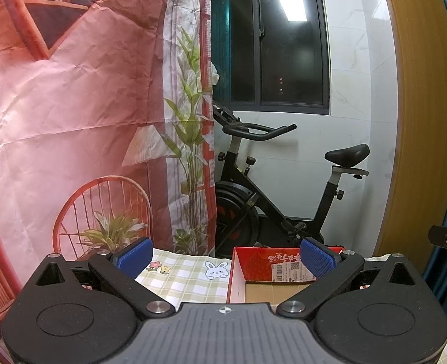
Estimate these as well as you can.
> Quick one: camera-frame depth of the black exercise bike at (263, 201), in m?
The black exercise bike at (263, 201) sits about 1.317 m away.
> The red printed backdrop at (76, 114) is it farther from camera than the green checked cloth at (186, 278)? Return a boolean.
false
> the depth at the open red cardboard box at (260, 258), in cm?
Roughly 58.9 cm from the viewpoint.
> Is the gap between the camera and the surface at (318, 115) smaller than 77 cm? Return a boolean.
false
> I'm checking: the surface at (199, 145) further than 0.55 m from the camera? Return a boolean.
true
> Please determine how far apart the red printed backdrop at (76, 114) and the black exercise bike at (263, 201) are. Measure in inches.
42.2 in
